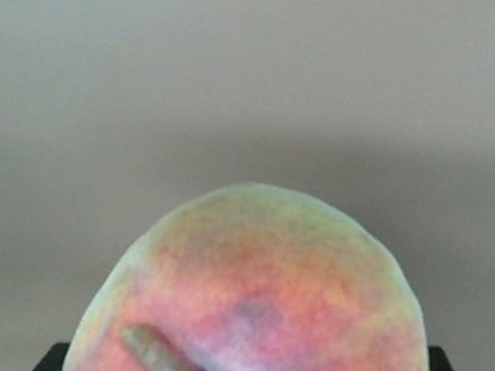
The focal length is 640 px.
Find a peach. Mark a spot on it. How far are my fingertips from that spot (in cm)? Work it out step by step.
Where the fingertips would meet: at (253, 368), depth ≈ 16.4 cm
Peach: at (288, 307), depth ≈ 12.2 cm
Forward = object depth − fingertip depth = 12.2 − 16.4 = -4.2 cm
Right of the fingertips ≈ 1.0 cm
Down from the fingertips ≈ -2.7 cm
Distance = √(forward² + right² + down²) = √((-4.2)² + 1.0² + (-2.7)²) = 5.1 cm
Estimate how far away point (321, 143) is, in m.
0.302
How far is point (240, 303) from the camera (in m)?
0.123
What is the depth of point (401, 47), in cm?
29.9
